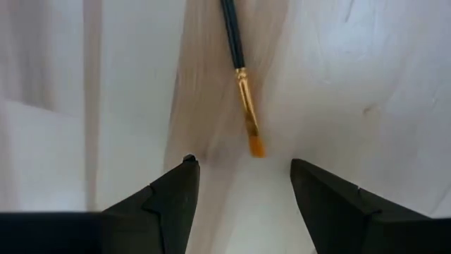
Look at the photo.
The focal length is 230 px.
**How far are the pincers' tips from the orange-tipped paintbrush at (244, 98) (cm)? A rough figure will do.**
3cm, roughly.

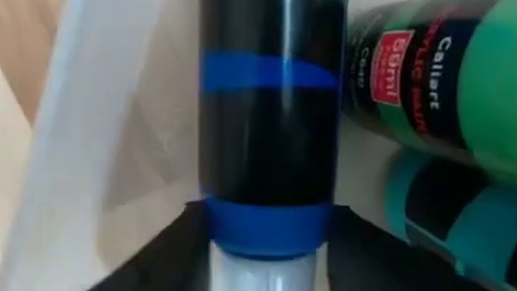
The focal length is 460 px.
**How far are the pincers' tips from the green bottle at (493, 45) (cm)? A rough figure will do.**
6cm, roughly.

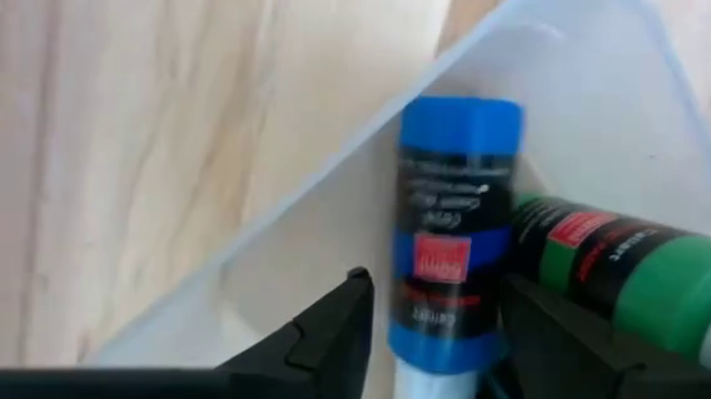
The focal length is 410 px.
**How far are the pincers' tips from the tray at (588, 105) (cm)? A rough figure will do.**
6cm, roughly.

